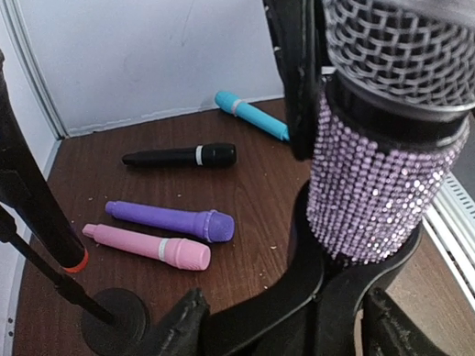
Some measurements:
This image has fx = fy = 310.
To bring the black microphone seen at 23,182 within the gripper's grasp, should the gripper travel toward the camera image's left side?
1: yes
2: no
1: yes
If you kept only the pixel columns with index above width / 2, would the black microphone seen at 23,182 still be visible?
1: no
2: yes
1: no
